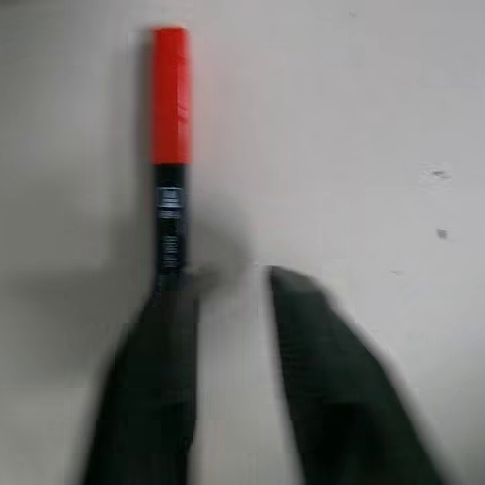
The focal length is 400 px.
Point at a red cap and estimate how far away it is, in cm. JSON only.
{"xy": [171, 88], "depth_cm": 9.9}
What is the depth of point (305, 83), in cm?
10.6
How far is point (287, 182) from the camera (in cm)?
11.1
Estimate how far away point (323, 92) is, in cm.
10.6
